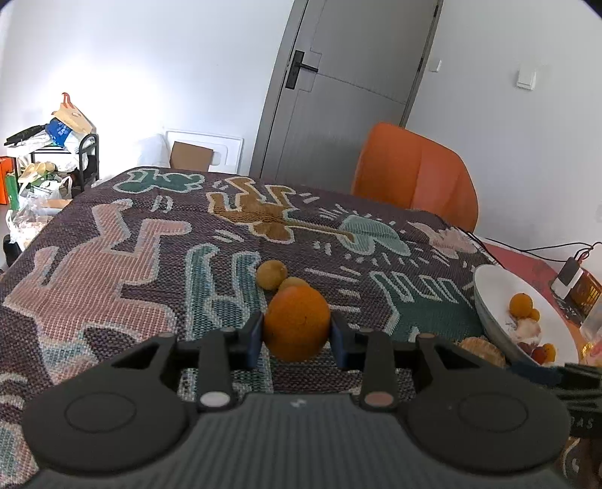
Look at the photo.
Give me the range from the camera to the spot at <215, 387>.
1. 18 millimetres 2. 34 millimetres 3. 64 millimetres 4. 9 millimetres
3
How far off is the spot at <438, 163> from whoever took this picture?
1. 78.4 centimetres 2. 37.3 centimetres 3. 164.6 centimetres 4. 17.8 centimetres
1
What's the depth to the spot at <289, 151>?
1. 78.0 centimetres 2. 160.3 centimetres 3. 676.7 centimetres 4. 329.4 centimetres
2
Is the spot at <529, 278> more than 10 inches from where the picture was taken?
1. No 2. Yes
2
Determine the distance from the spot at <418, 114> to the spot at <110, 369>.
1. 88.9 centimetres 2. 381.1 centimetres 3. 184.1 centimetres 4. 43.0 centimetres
3
